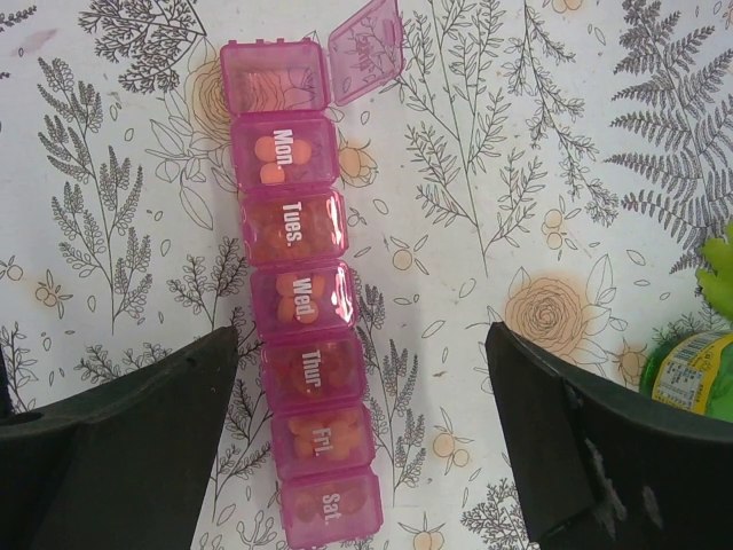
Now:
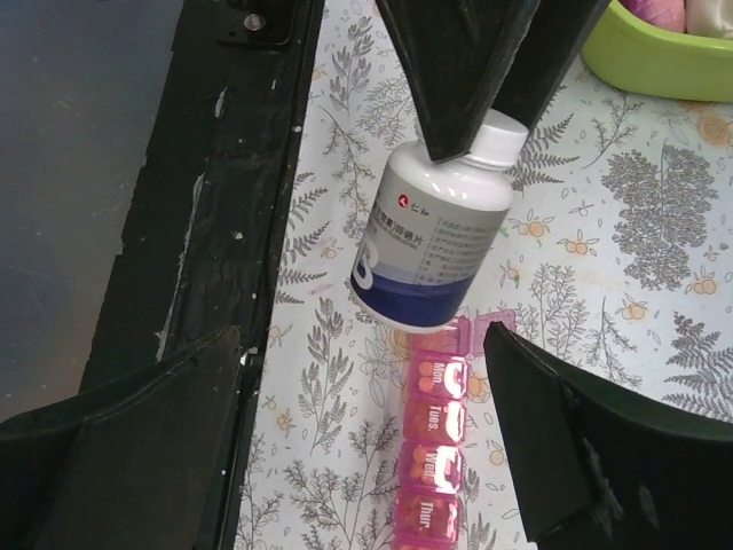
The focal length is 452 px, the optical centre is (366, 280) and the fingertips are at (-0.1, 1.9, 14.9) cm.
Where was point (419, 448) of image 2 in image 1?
[282, 276]
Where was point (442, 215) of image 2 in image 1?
out of view
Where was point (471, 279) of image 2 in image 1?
out of view
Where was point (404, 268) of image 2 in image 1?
out of view
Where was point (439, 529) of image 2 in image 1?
[337, 382]
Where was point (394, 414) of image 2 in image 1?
[234, 235]
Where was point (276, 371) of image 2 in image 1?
[3, 214]
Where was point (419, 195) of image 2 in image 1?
out of view
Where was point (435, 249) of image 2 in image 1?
out of view
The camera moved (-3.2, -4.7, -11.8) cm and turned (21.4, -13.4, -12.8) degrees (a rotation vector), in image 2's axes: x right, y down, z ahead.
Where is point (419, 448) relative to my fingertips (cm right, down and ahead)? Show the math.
Match in image 1: (282, 276)
Lens distortion: small
Without the rotation = (282, 276) rotated by (-21.4, 13.4, 12.8) degrees = (371, 443)
Disparity in x = 371 - 419 = -48 px
Pixels from centre = 371 - 366 = 5 px
Depth = (focal length · move right - pixels from centre · move ahead) / disparity = (452 · (-3.2) - 5 · (-11.8)) / (-48) = (-1446.4 - (-59)) / (-48) = -1387.4 / (-48) = 28.9 cm
Right of the camera = (x - centre x) · depth / focal length = (419 - 366) · 28.9 / 452 = 3.4 cm
Down from the camera = (y - centre y) · depth / focal length = (448 - 280) · 28.9 / 452 = 10.7 cm
From the fingertips = (right, down, depth) - fingertips = (3.4, 10.7, 28.9) - (-0.1, 1.9, 14.9) = (3.5, 8.8, 14.0) cm
Between the fingers? no
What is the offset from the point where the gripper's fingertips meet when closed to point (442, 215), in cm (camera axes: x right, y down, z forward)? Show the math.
Match in image 1: out of view, so can't triangulate
Depth ≈ 15.3 cm
Right of the camera = (x - centre x) · depth / focal length = (442 - 366) · 15.3 / 452 = 2.6 cm
Down from the camera = (y - centre y) · depth / focal length = (215 - 280) · 15.3 / 452 = -2.2 cm
From the fingertips = (right, down, depth) - fingertips = (2.6, -2.2, 15.3) - (-0.1, 1.9, 14.9) = (2.7, -4.1, 0.4) cm
Between the fingers? no
